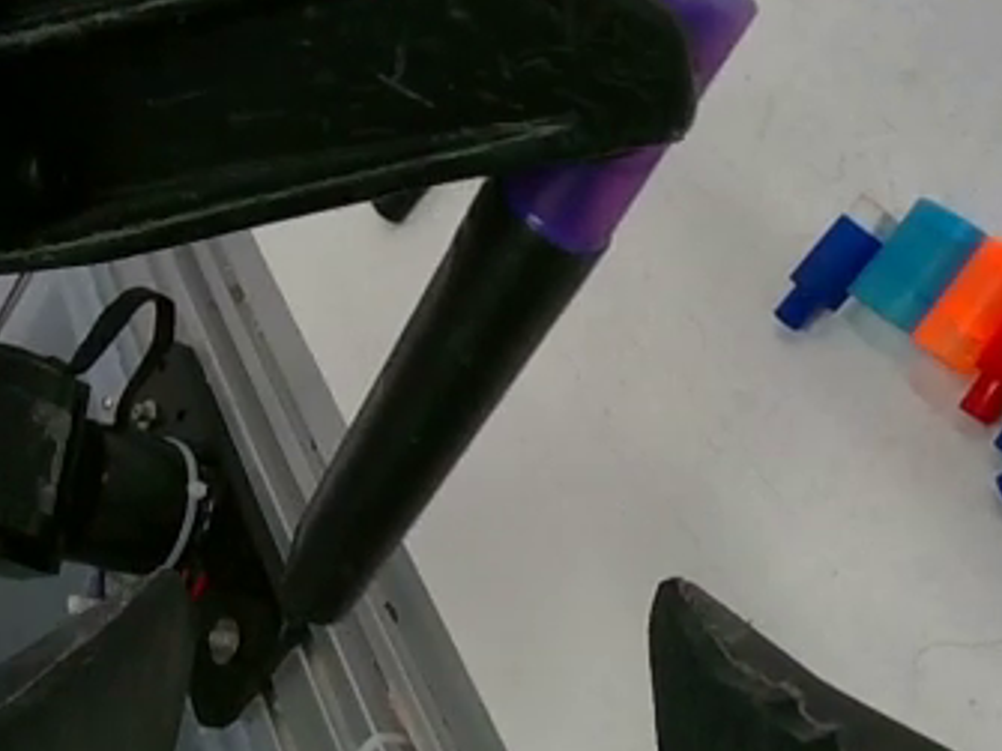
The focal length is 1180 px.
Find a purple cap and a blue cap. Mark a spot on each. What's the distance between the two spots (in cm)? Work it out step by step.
Purple cap: pixel (569, 204), depth ≈ 13.5 cm
Blue cap: pixel (934, 240), depth ≈ 29.6 cm
Difference in the image plane ≈ 11.0 cm
Depth difference = 29.6 - 13.5 = 16.1 cm
Straight-line distance = sqrt(difference in the image plane^2 + depth difference^2) = sqrt(11.0^2 + 16.1^2) = 19.5 cm
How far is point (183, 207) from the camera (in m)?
0.135
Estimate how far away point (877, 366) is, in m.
0.314
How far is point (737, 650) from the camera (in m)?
0.117
